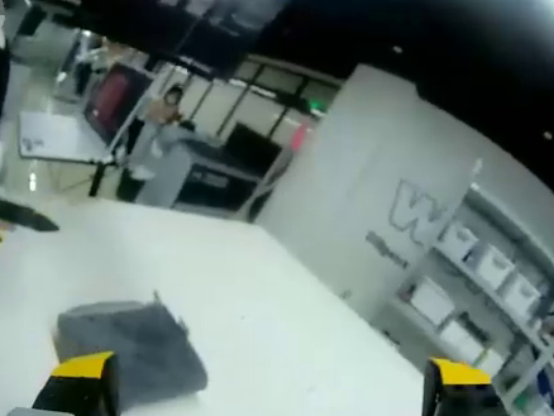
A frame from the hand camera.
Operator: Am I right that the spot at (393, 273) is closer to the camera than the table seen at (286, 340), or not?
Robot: no
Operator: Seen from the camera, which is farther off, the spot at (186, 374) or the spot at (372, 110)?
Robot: the spot at (372, 110)
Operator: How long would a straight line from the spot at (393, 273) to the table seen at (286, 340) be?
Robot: 7.4 feet
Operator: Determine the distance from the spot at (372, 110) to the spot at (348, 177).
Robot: 2.8 feet
